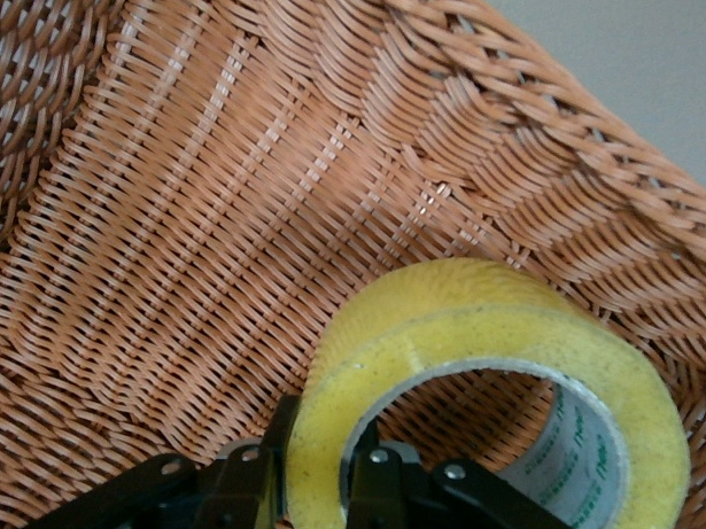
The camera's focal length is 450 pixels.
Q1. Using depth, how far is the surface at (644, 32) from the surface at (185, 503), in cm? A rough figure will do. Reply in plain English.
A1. The segment joining the surface at (644, 32) and the surface at (185, 503) has a length of 21 cm.

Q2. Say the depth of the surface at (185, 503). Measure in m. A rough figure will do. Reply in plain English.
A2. Seen from the camera, the surface at (185, 503) lies at a depth of 0.11 m.

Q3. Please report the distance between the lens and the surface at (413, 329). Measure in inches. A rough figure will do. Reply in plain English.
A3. The range from the camera to the surface at (413, 329) is 4 in.

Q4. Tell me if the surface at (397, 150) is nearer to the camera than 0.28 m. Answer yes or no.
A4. Yes

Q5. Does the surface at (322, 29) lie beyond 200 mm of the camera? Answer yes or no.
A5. No

